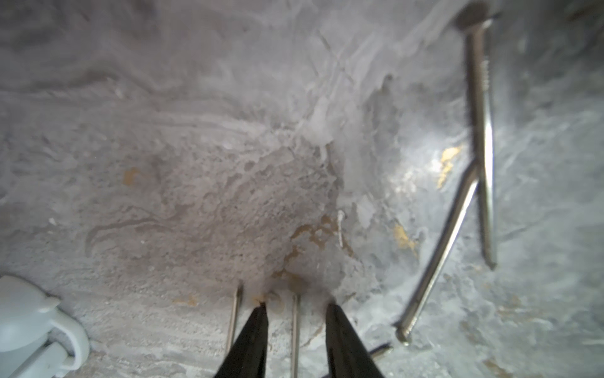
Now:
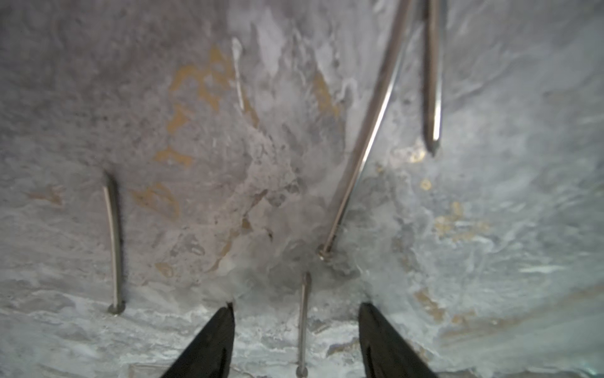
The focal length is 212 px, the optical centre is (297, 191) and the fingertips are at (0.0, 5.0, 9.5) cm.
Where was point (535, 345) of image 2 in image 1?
out of view
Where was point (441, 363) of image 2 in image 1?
out of view
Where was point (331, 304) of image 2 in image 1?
[405, 370]
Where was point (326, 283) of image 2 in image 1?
[402, 354]
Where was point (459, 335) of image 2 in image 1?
out of view
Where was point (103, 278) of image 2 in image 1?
[214, 352]
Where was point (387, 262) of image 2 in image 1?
[456, 338]
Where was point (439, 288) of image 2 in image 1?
[505, 357]
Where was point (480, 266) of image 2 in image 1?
[542, 340]
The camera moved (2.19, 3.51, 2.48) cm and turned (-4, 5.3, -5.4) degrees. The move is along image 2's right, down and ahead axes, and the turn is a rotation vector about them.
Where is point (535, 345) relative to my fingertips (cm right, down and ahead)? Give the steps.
Match in image 1: out of view, so can't triangulate
Depth ≈ 9.6 cm
Right of the camera ≈ 10.8 cm
Down from the camera ≈ 6.5 cm
From the fingertips = (right, down, depth) - fingertips = (10.8, 6.5, 9.6) - (0.0, 5.0, 9.5) = (10.8, 1.5, 0.1) cm
Would the fingertips close on that exact spot? no
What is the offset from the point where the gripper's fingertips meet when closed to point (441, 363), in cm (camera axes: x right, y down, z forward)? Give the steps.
Match in image 1: out of view, so can't triangulate
Depth ≈ 10.8 cm
Right of the camera ≈ 7.4 cm
Down from the camera ≈ 8.2 cm
From the fingertips = (right, down, depth) - fingertips = (7.4, 8.2, 10.8) - (0.0, 5.0, 9.5) = (7.4, 3.2, 1.3) cm
Would the fingertips close on that exact spot? no
